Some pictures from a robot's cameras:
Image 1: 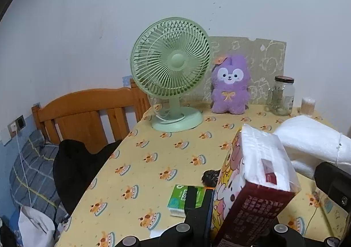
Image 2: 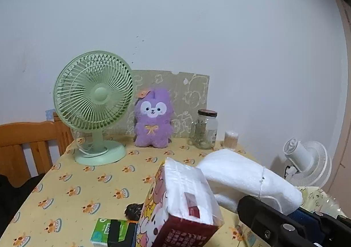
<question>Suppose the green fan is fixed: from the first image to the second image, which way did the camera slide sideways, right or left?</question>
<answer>right</answer>
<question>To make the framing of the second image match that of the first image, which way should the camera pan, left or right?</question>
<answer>left</answer>
